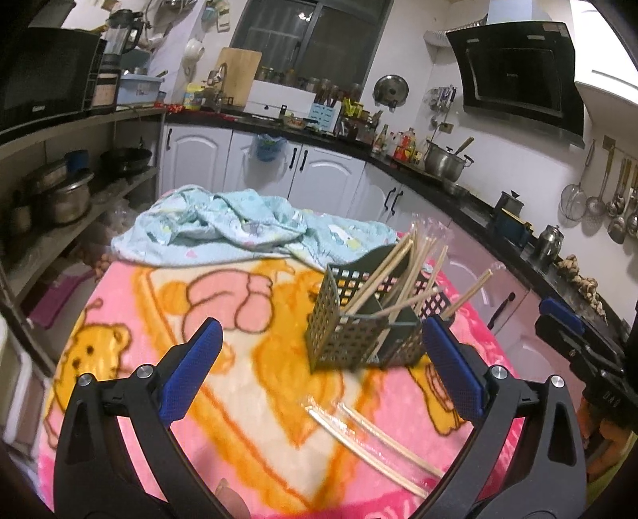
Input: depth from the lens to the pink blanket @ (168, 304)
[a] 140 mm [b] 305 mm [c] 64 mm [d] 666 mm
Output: b
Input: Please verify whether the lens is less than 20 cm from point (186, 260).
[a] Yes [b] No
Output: b
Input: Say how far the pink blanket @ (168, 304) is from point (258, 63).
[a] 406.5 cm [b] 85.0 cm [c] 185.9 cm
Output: c
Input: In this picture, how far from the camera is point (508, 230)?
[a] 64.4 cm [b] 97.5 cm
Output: a
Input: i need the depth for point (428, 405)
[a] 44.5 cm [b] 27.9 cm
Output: b
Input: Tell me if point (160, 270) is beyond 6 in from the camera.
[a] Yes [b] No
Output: a
